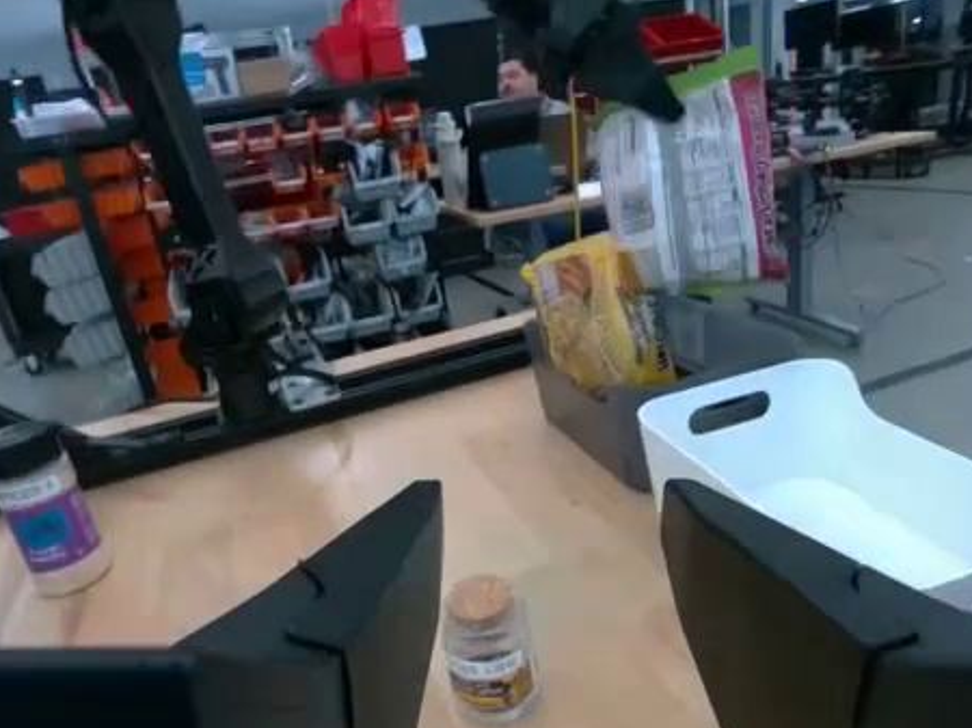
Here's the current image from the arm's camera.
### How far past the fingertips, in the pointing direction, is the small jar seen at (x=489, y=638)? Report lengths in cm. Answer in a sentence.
The remaining forward travel before the fingers are even with the small jar seen at (x=489, y=638) is 14.7cm.

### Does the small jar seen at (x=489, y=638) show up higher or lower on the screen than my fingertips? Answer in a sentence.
In the frame, the small jar seen at (x=489, y=638) appears lower than the fingertips.

